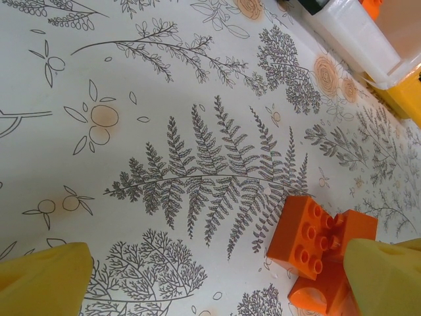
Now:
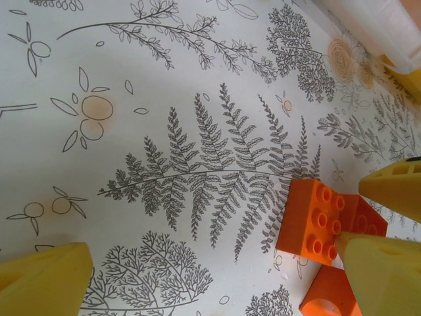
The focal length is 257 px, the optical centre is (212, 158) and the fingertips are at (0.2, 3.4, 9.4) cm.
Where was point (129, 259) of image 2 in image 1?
[130, 254]
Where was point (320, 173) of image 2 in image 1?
[307, 179]
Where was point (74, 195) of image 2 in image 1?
[82, 194]
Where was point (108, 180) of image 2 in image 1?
[113, 181]
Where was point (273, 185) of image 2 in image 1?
[264, 190]
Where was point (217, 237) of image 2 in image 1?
[211, 237]
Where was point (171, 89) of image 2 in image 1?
[170, 100]
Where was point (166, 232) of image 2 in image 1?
[164, 230]
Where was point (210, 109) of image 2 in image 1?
[206, 119]
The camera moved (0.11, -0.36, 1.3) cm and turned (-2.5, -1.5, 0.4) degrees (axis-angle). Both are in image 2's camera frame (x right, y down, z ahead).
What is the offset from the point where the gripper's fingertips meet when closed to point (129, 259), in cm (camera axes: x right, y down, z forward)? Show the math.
Same point in image 1: (130, 254)
Lens distortion: small
With the camera's turn undone = (130, 254) rotated by (2.5, 1.5, -0.4) degrees = (139, 241)
Parallax in y = 241 - 259 = -18 px
Pixels from centre = 241 - 158 = 83 px
Depth = (focal length · move down - pixels from centre · move ahead) / parallax = (257 · (-0.36) - 83 · 1.3) / (-18) = (-92.52 - 107.9) / (-18) = -200.42 / (-18) = 11.1 cm
Right of the camera = (x - centre x) · depth / focal length = (129 - 212) · 11.1 / 257 = -3.6 cm
Down from the camera = (y - centre y) · depth / focal length = (259 - 158) · 11.1 / 257 = 4.4 cm
Offset = (right, down, depth) - fingertips = (-3.6, 4.4, 11.1) - (0.2, 3.4, 9.4) = (-3.8, 1.0, 1.7) cm
Between the fingers? maybe
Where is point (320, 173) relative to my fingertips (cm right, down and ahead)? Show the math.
Same point in image 1: (307, 179)
Lens distortion: small
With the camera's turn undone = (307, 179) rotated by (2.5, 1.5, -0.4) degrees = (315, 167)
Parallax in y = 167 - 173 = -6 px, too small to triangulate
Estimated depth ≈ 19.6 cm
Right of the camera = (x - centre x) · depth / focal length = (320 - 212) · 19.6 / 257 = 8.2 cm
Down from the camera = (y - centre y) · depth / focal length = (173 - 158) · 19.6 / 257 = 1.1 cm
Offset = (right, down, depth) - fingertips = (8.2, 1.1, 19.6) - (0.2, 3.4, 9.4) = (8.0, -2.3, 10.2) cm
Between the fingers? no
